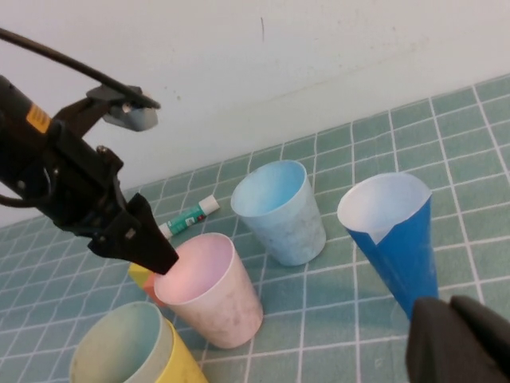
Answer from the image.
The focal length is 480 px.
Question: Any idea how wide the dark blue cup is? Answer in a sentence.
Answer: I'd estimate 2.0 inches.

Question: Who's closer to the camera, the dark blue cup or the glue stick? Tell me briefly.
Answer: Going with the dark blue cup.

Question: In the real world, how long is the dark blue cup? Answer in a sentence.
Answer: My estimate is 3.5 inches.

